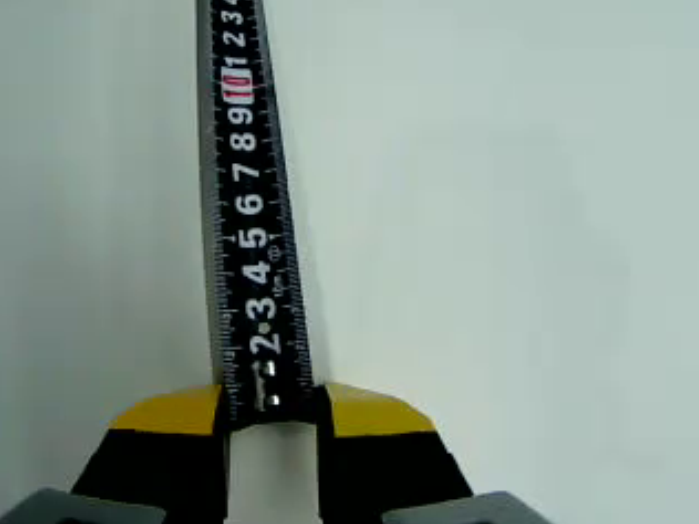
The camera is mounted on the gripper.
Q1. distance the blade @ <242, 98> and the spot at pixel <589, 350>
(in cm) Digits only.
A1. 14.7

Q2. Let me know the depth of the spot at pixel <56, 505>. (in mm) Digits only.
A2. 56

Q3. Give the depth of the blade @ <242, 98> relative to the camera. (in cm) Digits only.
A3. 13.8

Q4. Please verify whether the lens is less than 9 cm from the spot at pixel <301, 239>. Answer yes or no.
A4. no

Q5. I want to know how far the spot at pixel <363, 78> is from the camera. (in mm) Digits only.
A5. 156

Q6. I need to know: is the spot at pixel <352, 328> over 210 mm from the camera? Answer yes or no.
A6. no

